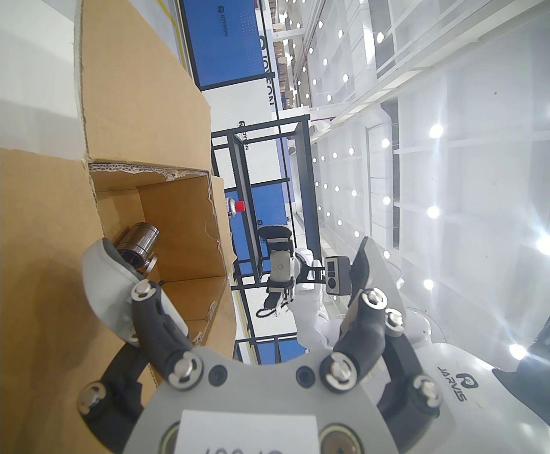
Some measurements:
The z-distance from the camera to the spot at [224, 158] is 294.5 cm.
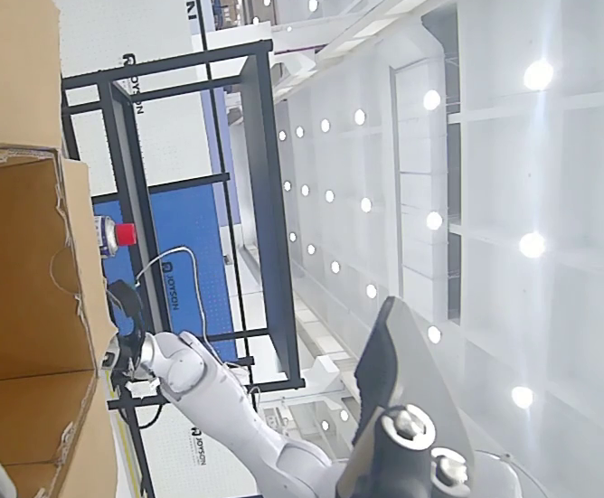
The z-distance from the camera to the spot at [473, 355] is 567.2 cm.
